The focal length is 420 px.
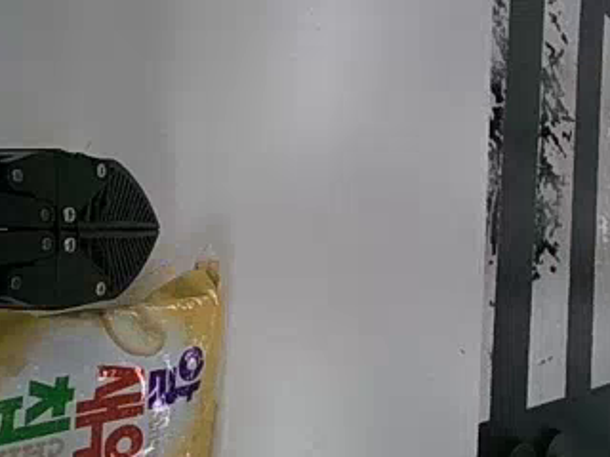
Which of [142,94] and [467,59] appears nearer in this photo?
[142,94]

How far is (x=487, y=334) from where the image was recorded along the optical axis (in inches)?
72.49

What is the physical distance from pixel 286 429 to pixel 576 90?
273.5 cm

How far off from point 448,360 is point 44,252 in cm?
36.4

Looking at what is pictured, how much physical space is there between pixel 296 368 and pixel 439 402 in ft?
0.577

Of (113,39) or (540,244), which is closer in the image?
(113,39)

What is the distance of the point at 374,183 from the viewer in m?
0.348

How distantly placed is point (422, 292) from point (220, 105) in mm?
243

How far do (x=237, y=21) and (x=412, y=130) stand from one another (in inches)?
7.19

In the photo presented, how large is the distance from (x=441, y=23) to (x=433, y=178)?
0.151m

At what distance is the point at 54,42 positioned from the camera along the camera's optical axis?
0.208m

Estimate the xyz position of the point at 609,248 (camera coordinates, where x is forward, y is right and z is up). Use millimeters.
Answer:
(2641, 1864, -124)

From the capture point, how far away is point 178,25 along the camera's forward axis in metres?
0.249

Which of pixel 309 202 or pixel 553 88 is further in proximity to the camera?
pixel 553 88

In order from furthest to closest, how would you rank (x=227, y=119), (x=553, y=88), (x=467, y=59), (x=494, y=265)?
(x=553, y=88) → (x=494, y=265) → (x=467, y=59) → (x=227, y=119)

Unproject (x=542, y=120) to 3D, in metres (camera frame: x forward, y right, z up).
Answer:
(2.138, 1.188, 0.542)

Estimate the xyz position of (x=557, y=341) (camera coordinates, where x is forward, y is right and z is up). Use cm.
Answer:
(223.8, 131.9, -59.6)

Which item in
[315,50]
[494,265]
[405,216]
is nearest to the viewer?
[315,50]

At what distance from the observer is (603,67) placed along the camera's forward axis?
8.510 feet

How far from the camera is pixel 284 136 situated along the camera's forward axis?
296 millimetres

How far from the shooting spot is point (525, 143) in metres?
2.036

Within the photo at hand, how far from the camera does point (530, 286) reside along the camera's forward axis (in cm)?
206.8

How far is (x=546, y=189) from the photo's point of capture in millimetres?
2165
